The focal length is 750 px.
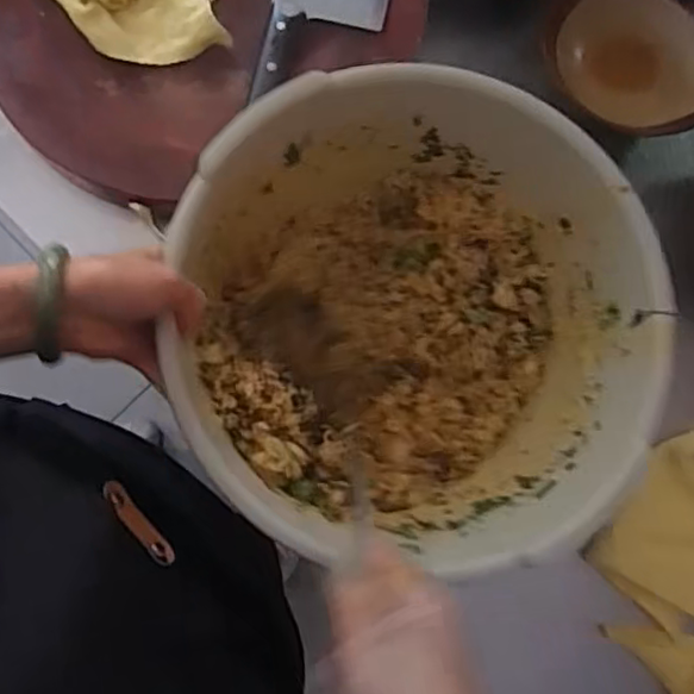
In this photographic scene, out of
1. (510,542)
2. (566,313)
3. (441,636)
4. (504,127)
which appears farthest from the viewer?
(566,313)

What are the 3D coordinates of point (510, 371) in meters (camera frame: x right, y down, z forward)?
(0.123, 0.017, 0.590)

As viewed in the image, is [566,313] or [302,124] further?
[566,313]

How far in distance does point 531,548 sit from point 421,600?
0.413 ft

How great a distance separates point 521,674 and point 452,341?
26.4 cm

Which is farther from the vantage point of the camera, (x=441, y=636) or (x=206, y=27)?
(x=206, y=27)

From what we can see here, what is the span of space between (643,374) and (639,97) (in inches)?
11.48

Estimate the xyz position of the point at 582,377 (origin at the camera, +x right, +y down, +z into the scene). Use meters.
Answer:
(0.166, 0.020, 0.554)

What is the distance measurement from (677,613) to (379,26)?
0.523m

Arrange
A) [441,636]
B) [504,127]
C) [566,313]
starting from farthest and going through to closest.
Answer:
[566,313] > [504,127] > [441,636]

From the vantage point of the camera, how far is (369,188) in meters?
0.593

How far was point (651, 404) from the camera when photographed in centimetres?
49.3

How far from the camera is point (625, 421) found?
0.499 meters

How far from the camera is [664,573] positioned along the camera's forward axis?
23.26 inches

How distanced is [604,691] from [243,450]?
338 millimetres

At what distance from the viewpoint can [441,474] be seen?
575 millimetres

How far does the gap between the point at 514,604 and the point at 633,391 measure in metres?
0.218

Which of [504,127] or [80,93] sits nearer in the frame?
[504,127]

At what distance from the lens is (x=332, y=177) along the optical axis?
0.574 m

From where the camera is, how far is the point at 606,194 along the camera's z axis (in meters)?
0.508

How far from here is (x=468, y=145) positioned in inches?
21.82

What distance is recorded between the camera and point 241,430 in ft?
1.637

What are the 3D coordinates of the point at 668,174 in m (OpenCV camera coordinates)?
(0.289, -0.159, 0.695)
